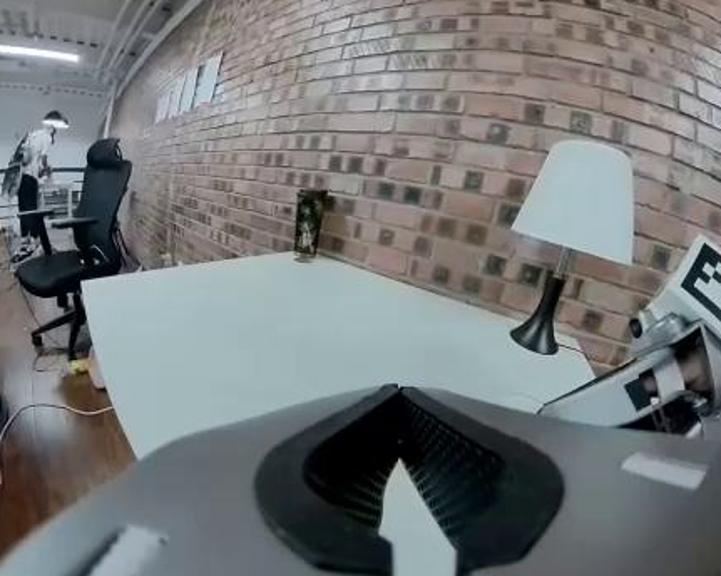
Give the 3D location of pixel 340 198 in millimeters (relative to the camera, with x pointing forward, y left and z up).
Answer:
(733, 64, 267)

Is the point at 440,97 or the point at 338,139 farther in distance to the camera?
the point at 338,139

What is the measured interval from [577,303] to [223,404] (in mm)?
652

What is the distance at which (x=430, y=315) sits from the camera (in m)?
0.501

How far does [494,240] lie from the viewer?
523 millimetres

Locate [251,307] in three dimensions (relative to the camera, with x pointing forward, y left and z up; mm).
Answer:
(421, 184, -34)

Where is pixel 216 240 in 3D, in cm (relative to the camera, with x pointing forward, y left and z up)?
(118.5, 72.0, 22.5)

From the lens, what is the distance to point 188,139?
127.0 cm

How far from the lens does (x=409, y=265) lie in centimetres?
65.5

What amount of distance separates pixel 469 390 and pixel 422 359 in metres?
0.083

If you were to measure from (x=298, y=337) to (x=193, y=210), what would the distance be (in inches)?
54.37

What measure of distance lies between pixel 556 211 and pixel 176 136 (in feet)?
6.886

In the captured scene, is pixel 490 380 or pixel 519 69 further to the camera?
pixel 519 69

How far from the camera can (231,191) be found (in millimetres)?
1051

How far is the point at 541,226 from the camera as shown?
0.316 meters

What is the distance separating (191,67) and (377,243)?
189.3 cm

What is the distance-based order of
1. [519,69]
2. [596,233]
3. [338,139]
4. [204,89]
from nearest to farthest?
[596,233], [519,69], [338,139], [204,89]

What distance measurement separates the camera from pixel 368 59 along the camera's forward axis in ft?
1.927

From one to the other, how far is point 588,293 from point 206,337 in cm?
70.9

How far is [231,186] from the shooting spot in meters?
1.047

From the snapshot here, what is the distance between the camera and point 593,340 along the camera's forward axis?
434mm

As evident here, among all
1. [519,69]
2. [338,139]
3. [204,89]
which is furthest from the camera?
[204,89]

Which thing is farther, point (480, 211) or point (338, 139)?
point (338, 139)
